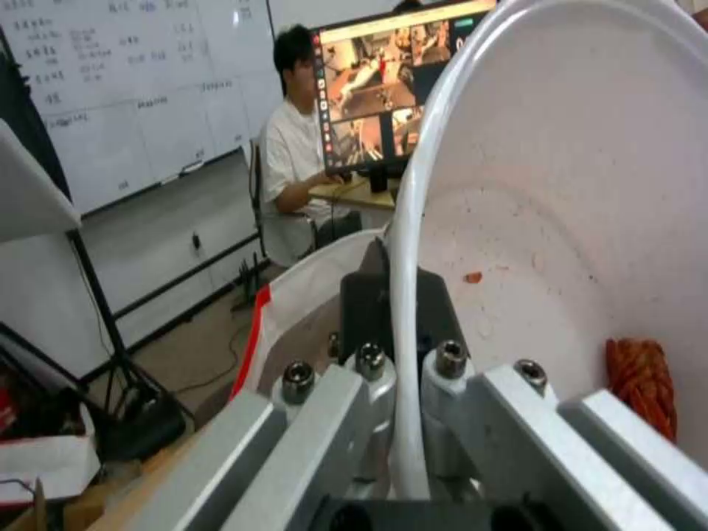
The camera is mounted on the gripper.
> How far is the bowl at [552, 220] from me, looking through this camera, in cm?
about 22 centimetres
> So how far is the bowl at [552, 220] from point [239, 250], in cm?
about 311 centimetres
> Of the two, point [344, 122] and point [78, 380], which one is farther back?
point [78, 380]
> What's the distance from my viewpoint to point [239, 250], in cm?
about 313 centimetres
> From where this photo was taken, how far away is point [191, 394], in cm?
about 220 centimetres
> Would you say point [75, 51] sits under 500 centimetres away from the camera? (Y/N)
Y
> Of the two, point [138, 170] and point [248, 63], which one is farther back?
point [248, 63]
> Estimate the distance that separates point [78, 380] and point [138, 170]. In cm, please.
about 116 centimetres
